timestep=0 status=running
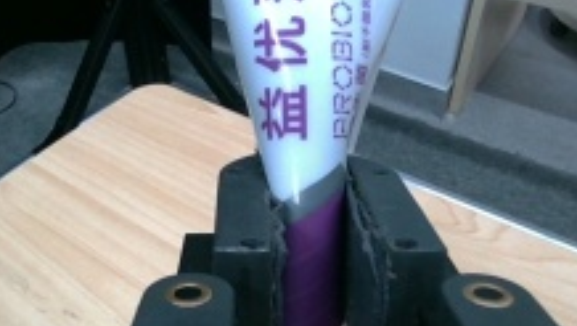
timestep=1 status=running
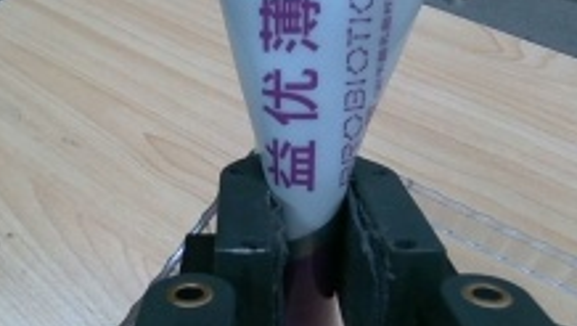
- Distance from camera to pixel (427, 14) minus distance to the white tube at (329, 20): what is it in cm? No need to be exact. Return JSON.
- {"answer_cm": 29}
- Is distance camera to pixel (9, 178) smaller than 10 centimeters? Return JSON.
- {"answer": false}
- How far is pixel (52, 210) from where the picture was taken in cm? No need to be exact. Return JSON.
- {"answer_cm": 26}
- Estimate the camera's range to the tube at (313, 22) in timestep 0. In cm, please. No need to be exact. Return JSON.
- {"answer_cm": 9}
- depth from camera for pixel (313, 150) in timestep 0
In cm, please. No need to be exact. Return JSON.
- {"answer_cm": 9}
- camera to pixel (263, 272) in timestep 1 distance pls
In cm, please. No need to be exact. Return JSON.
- {"answer_cm": 8}
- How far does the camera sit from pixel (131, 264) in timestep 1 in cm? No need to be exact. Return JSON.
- {"answer_cm": 24}
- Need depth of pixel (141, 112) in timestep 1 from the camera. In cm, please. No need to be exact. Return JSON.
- {"answer_cm": 30}
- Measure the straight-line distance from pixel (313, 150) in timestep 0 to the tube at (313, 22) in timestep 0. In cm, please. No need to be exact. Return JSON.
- {"answer_cm": 2}
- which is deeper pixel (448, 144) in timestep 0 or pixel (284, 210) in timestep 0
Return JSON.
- {"answer": "pixel (448, 144) in timestep 0"}
